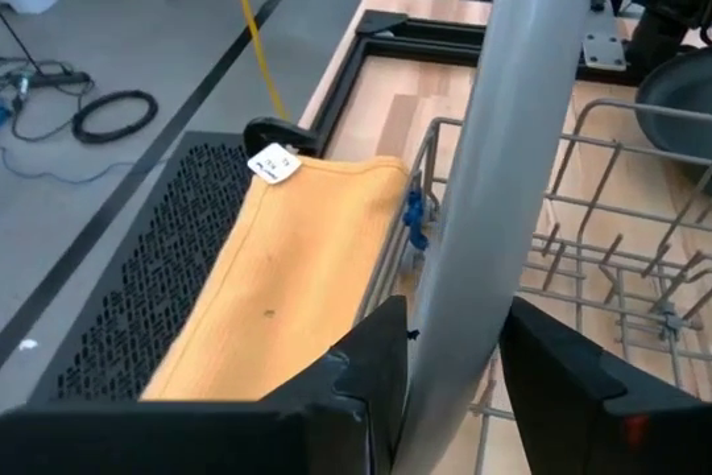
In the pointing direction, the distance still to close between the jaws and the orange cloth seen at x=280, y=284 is 20.7 cm.
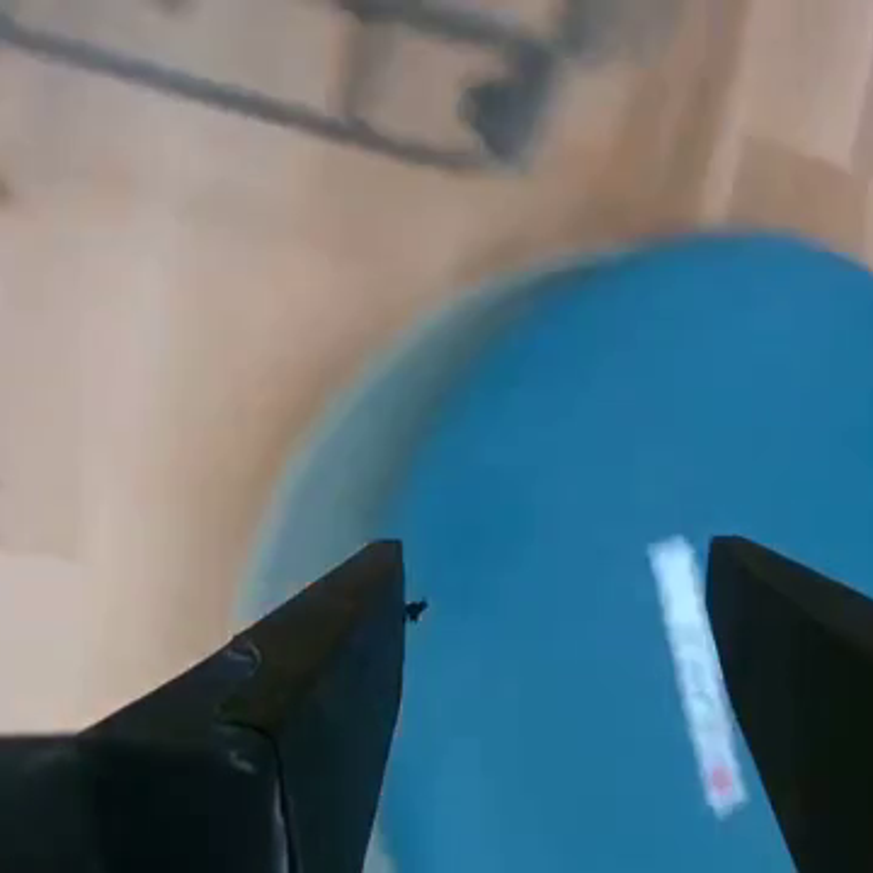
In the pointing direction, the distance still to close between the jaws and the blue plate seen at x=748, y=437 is 13.3 cm.
